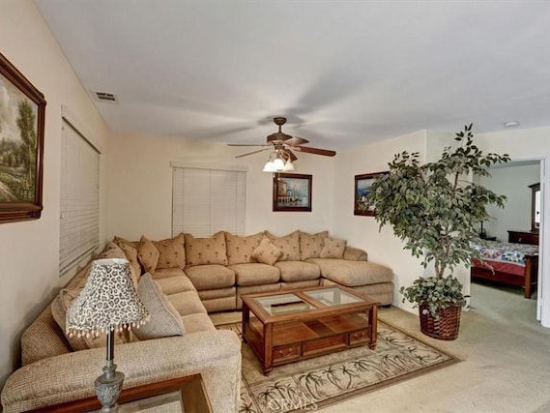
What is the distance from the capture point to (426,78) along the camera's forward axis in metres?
2.29

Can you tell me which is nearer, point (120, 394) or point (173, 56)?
point (120, 394)

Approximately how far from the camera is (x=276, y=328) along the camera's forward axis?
9.18 feet

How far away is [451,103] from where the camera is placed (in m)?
2.80

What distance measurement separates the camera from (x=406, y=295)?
3.25 metres

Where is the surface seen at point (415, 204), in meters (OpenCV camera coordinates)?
(1.57, -0.02, 3.10)

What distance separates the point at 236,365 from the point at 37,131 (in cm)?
174

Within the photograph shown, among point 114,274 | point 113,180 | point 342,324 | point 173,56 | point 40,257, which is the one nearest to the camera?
point 114,274

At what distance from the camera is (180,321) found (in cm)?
168

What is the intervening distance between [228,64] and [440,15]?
4.58ft

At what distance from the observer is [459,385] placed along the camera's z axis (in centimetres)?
225

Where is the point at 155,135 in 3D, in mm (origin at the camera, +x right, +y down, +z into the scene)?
(-1858, -1095, 4319)

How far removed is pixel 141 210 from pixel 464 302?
445cm

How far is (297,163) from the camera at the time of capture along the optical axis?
17.2 ft

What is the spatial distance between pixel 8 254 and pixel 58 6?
4.40 ft

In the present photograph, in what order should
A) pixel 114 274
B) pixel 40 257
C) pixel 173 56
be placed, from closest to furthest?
1. pixel 114 274
2. pixel 40 257
3. pixel 173 56

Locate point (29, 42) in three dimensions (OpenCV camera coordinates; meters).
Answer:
(-1.30, -0.87, 1.48)

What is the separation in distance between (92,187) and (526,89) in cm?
438

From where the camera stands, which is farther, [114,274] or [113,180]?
[113,180]

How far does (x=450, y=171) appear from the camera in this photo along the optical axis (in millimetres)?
2980

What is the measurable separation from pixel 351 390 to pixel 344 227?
331cm

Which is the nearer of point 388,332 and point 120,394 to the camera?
point 120,394

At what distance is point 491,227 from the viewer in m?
7.49
